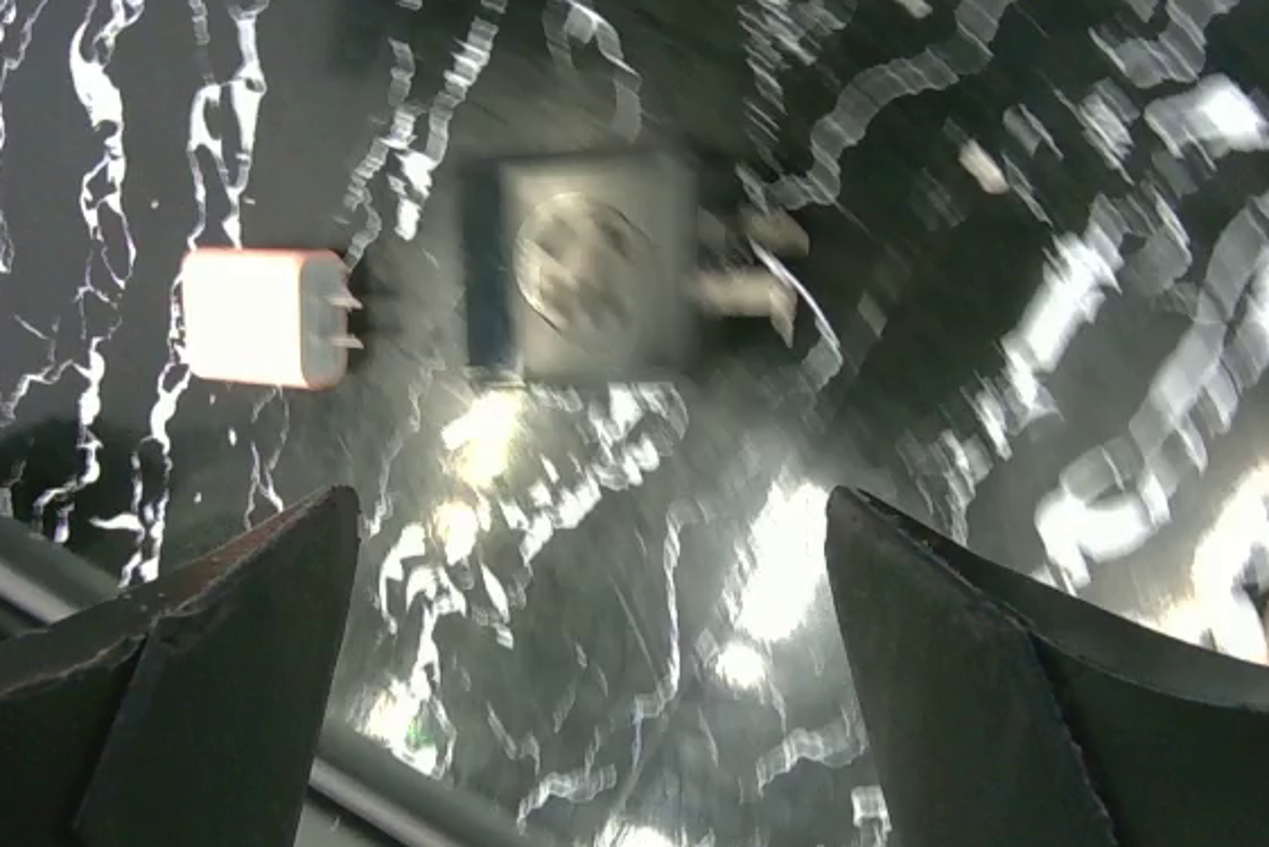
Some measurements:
In a horizontally flipped copy of this photo, which side would the plug be on compared with the dark square adapter, left or right?
right
Would the test x < width / 2 evaluate to true for the plug?
yes
